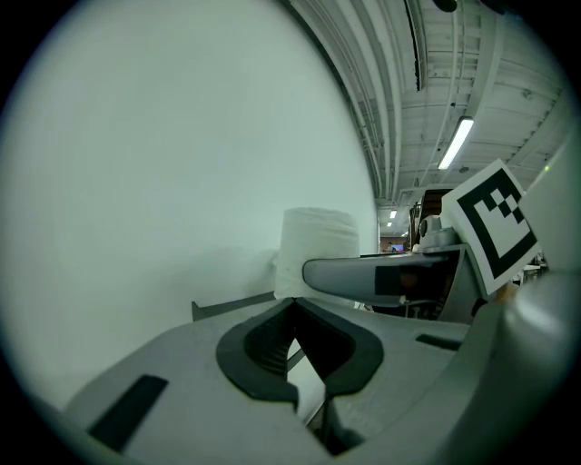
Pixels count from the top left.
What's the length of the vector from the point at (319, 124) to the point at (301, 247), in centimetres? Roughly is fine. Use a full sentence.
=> The actual distance between the point at (319, 124) and the point at (301, 247) is close to 52 centimeters.
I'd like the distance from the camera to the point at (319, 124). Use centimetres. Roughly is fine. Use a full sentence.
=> In camera coordinates, the point at (319, 124) has a depth of 42 centimeters.
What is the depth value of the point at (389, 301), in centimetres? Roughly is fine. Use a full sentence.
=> The point at (389, 301) is at a depth of 7 centimeters.
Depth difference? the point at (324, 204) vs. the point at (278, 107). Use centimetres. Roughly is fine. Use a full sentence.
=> Subtracting the depth of the point at (278, 107) from that of the point at (324, 204) gives 18 centimeters.
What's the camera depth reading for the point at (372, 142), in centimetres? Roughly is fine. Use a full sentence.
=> The distance from the camera to the point at (372, 142) is 153 centimeters.
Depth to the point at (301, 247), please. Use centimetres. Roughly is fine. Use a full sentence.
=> The picture puts the point at (301, 247) at a depth of 12 centimeters.
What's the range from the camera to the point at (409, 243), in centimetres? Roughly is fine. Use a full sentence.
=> The point at (409, 243) lies at roughly 410 centimeters from the camera.
